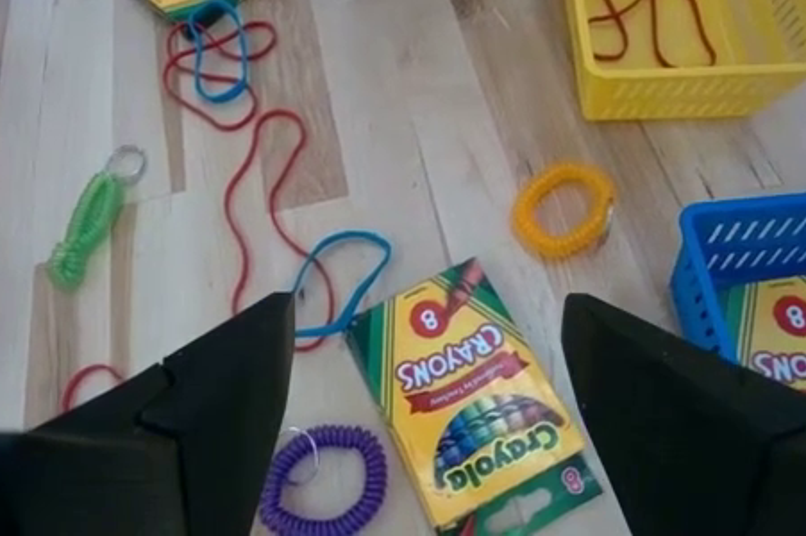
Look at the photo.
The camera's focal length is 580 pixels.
tool-frame move to the purple coil: 0.027 m to the left, 0.125 m down, 0.110 m forward
left/right shift for the yellow-and-green crayon box located at (483, 427): 0.037 m to the right
the yellow-and-green crayon box located at (483, 427) forward separation from the gripper tips along the gripper's pointing direction: 0.105 m
